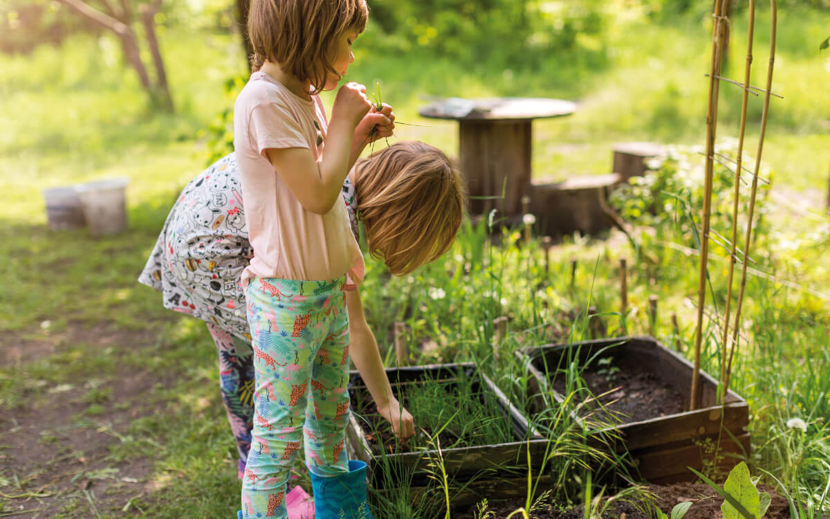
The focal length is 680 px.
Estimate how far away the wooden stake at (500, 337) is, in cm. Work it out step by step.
Edge pixels: (498, 316), (497, 359)
Actual size ≈ 15.3 cm
Apparent size = √((498 - 497)² + (359 - 316)²) = 43 px
Depth = focal length · actual size / apparent size = 680 · 15.3 / 43 = 242.0 cm
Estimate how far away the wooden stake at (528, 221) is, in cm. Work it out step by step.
Edge pixels: (526, 194), (529, 241)
Actual size ≈ 23.3 cm
Apparent size = √((529 - 526)² + (241 - 194)²) = 47 px
Depth = focal length · actual size / apparent size = 680 · 23.3 / 47 = 337.1 cm
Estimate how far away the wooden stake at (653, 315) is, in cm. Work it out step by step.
Edge pixels: (653, 295), (653, 336)
Actual size ≈ 16.3 cm
Apparent size = 336 - 295 = 41 px
Depth = focal length · actual size / apparent size = 680 · 16.3 / 41 = 270.3 cm
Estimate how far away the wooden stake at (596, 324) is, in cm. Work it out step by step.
Edge pixels: (592, 306), (598, 338)
Actual size ≈ 13.5 cm
Apparent size = √((598 - 592)² + (338 - 306)²) = 33 px
Depth = focal length · actual size / apparent size = 680 · 13.5 / 33 = 278.2 cm
